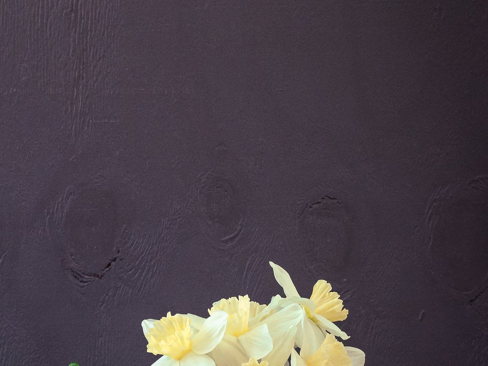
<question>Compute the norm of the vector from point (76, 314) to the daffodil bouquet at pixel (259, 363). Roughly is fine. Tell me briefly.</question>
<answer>Straight line: 214 millimetres.</answer>
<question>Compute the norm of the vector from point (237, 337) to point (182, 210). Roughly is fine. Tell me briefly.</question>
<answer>Straight line: 184 millimetres.</answer>
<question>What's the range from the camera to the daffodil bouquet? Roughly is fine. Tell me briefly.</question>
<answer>The depth is 927 millimetres.</answer>
